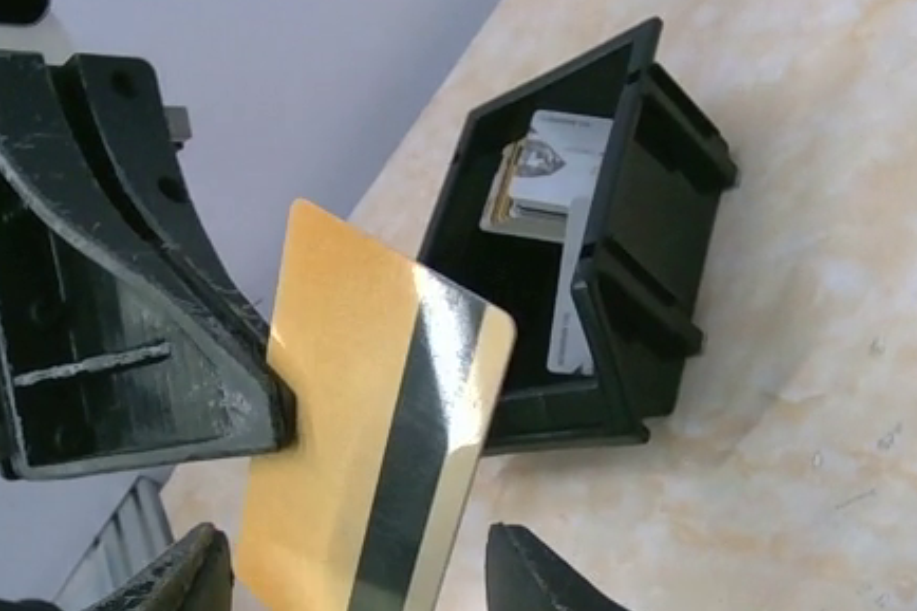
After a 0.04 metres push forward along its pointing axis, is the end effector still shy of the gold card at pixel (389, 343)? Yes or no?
no
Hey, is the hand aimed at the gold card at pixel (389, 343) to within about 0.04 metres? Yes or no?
yes
